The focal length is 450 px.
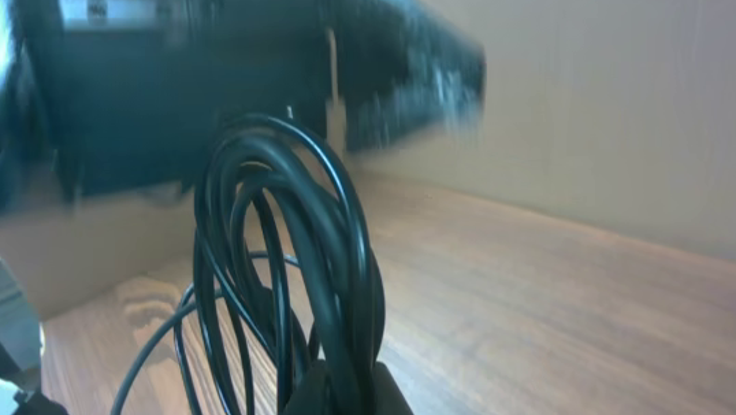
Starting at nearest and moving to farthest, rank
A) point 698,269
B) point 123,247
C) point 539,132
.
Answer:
point 698,269 < point 539,132 < point 123,247

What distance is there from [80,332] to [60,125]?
80.0 cm

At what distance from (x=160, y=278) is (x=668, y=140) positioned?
0.881 metres

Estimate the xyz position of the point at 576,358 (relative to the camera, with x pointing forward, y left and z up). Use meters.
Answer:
(0.490, -0.229, -0.166)

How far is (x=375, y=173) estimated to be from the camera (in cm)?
113.1

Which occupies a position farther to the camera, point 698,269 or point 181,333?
point 181,333

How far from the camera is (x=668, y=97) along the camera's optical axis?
56.4cm

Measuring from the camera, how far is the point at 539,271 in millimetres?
638

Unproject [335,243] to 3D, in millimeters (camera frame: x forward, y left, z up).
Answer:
(97, 7, -8)

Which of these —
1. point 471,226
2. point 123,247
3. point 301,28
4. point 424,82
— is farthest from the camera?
point 123,247

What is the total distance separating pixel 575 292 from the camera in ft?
1.921

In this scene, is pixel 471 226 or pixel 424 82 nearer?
pixel 424 82

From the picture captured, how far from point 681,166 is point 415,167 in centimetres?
52.3

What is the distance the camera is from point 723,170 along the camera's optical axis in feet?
1.808

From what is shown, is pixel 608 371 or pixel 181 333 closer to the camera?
pixel 608 371

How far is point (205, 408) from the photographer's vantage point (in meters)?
0.535

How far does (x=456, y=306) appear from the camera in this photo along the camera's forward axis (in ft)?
1.998

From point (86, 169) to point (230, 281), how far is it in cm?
5.5

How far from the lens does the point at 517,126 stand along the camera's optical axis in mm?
754

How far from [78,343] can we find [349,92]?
0.793 m

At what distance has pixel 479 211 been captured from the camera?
0.836 m

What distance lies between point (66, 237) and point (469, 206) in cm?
77.1

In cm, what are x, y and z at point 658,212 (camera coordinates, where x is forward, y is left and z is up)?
(63.1, -40.5, -0.8)
